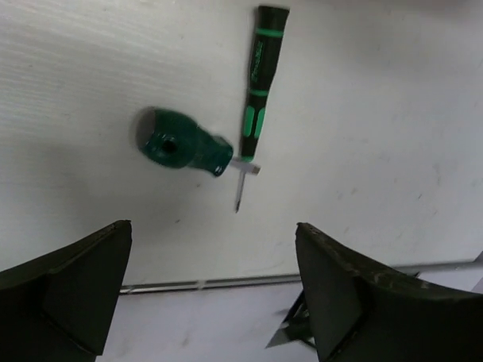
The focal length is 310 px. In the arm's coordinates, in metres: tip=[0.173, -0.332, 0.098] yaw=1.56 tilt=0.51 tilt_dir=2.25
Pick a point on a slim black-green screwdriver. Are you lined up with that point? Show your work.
Slim black-green screwdriver: pixel (272, 17)
Spot straight below the gripper: (168, 159)
Offset right in the picture ~ 0.063 m
Offset up in the picture ~ 0.084 m
Picture right, in the arm's axes = (cos(yaw), sin(yaw)) = (cos(1.56), sin(1.56)) = (0.011, 1.000)
Picture up, in the arm's axes = (-sin(yaw), cos(yaw)) = (-1.000, 0.011)
Move = offset right * picture right + offset up * picture up = 0.063 * (0.011, 1.000) + 0.084 * (-1.000, 0.011) = (-0.083, 0.064) m
Goal = tip + move = (0.173, -0.332) + (-0.083, 0.064) = (0.090, -0.268) m
Length of the move = sqrt((-0.083)**2 + 0.064**2) = 0.105 m
Lined up (within 0.02 m)? 0.105 >= 0.02, so no
